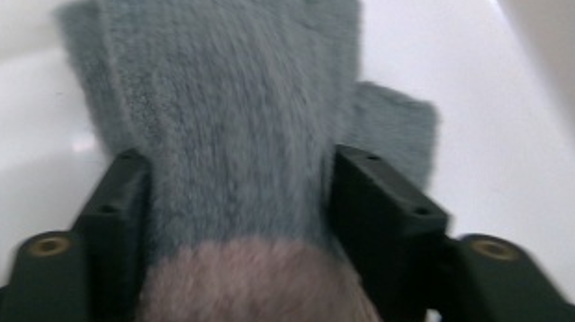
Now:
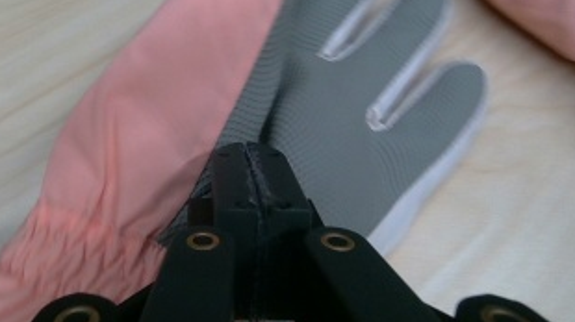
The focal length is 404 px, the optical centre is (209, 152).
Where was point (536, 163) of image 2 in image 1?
out of view
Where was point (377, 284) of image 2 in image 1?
on the gripper
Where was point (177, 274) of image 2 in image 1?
on the gripper
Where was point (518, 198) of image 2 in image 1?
out of view
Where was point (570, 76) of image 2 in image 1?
out of view
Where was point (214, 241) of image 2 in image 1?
on the gripper
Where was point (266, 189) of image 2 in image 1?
on the gripper
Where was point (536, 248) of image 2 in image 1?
out of view
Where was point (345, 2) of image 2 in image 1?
out of view
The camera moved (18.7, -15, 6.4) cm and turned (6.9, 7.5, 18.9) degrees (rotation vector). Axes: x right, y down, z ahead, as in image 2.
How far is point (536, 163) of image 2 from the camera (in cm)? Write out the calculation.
Same point in image 1: out of view, so can't triangulate
Depth ≈ 15.5 cm
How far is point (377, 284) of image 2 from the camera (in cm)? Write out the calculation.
Same point in image 1: it moves with the camera, so can't triangulate
Depth ≈ 6.1 cm
